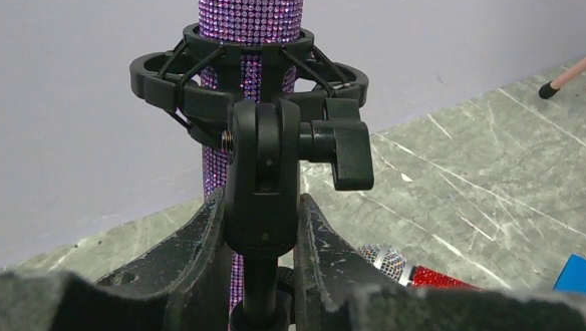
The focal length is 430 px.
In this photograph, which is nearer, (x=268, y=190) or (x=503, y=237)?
(x=268, y=190)

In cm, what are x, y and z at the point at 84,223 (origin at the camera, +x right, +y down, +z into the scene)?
(-19.5, 5.4, 40.3)

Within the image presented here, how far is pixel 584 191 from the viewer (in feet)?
1.499

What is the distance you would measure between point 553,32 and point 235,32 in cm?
68.7

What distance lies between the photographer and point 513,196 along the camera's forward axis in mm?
449

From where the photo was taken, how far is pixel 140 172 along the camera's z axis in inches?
16.13

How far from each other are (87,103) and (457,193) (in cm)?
36.5

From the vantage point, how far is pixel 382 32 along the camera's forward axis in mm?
487

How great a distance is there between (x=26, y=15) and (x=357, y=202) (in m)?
0.328

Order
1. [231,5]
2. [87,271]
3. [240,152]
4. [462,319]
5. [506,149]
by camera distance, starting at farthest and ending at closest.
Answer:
[506,149] > [87,271] > [231,5] > [240,152] > [462,319]

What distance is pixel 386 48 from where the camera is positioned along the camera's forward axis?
0.501 metres

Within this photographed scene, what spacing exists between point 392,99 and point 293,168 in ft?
1.514

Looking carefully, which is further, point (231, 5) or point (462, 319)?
point (231, 5)

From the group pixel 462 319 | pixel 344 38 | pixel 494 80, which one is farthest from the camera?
pixel 494 80

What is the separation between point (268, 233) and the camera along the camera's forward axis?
0.107 m

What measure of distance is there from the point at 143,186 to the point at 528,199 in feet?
1.265

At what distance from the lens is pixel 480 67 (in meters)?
0.613

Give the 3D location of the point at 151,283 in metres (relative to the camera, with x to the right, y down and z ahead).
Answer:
(-0.024, 0.020, 0.074)

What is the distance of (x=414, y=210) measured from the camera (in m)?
0.432

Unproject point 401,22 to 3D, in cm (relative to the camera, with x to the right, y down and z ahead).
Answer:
(12.5, -16.4, 49.4)

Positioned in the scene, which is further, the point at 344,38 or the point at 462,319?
the point at 344,38

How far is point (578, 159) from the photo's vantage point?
0.502 meters

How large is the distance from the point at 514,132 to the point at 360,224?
273 millimetres
